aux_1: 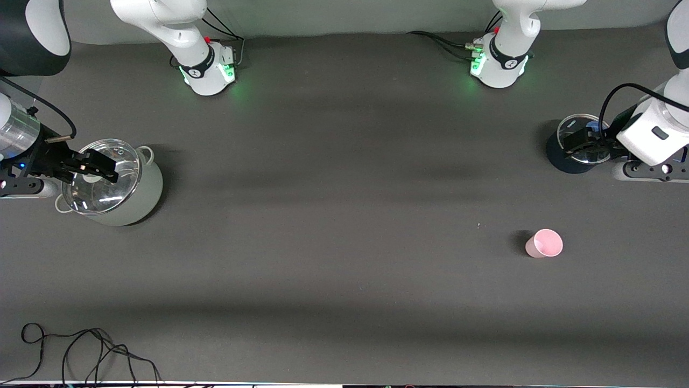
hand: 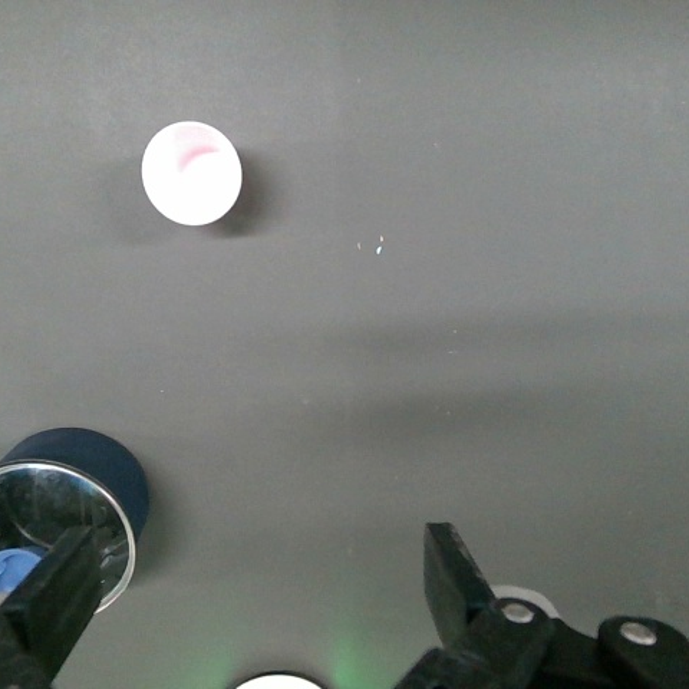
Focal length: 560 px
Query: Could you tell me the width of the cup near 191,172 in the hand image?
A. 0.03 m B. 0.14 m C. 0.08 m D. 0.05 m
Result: C
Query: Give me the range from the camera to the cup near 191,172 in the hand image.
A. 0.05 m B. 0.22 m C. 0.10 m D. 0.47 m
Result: D
